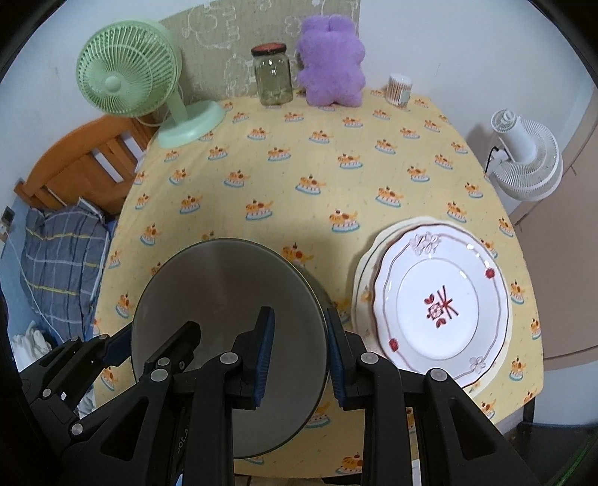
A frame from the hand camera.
Query: The surface at x=136, y=131 closer than 800 mm to the lens? (yes/no)
Result: yes
Query: Camera distance of the surface at x=279, y=146, in mm?
Result: around 363 mm
Query: For the log: distance between the surface at x=337, y=232 and the surface at x=288, y=396, in mm?
Result: around 215 mm
Query: How much is the distance from the surface at x=279, y=146 to the surface at x=414, y=377, in mm?
Result: around 381 mm
Query: Ranking the surface at x=204, y=317 and the surface at x=337, y=232 by distance from the camera, which comes out farther?
Result: the surface at x=337, y=232
